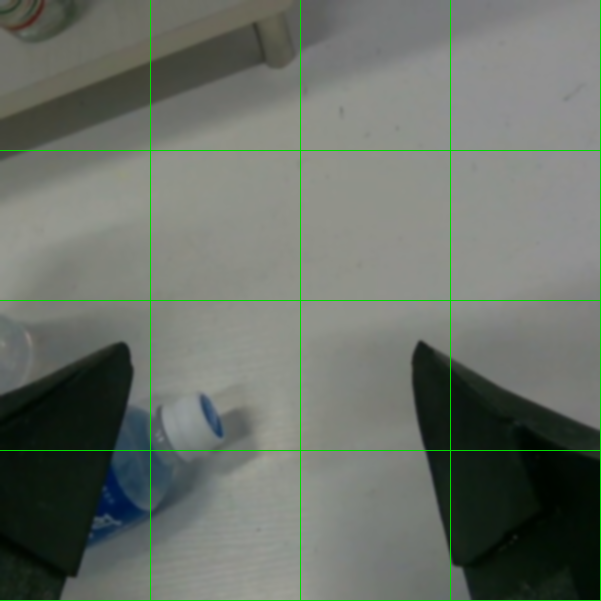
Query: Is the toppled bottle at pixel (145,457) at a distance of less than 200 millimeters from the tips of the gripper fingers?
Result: yes
